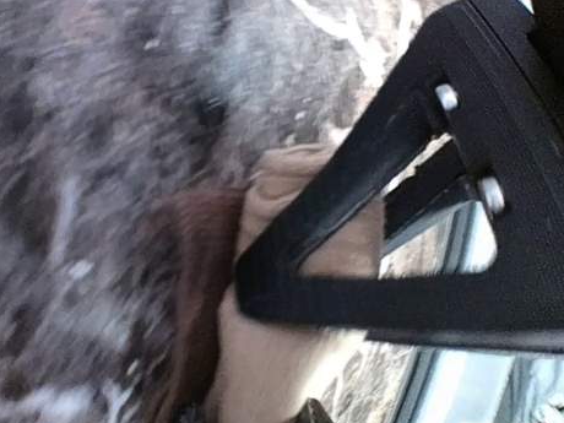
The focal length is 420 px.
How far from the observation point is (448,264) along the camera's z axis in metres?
0.25

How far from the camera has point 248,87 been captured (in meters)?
0.11

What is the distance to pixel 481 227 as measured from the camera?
0.946 ft

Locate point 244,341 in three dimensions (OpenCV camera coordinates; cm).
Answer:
(-0.8, 3.0, 9.4)

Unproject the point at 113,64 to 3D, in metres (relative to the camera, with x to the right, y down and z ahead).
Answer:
(-0.034, -0.030, 0.079)

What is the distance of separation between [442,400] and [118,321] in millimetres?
283

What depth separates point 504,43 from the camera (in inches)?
2.49

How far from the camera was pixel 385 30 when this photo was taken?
16.1 cm

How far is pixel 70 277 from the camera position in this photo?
7.8cm

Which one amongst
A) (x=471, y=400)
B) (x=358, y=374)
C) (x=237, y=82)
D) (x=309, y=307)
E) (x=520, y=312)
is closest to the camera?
(x=520, y=312)

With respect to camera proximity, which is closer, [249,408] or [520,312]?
[520,312]

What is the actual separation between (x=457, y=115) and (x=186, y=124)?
0.195ft

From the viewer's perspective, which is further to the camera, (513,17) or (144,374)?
(144,374)

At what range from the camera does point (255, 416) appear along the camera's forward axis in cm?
8.6

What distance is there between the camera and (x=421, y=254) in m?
0.21

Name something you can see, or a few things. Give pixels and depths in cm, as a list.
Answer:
- tan sock (269, 378): 8.8 cm

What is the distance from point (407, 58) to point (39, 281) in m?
0.09

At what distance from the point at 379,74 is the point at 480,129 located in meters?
0.10
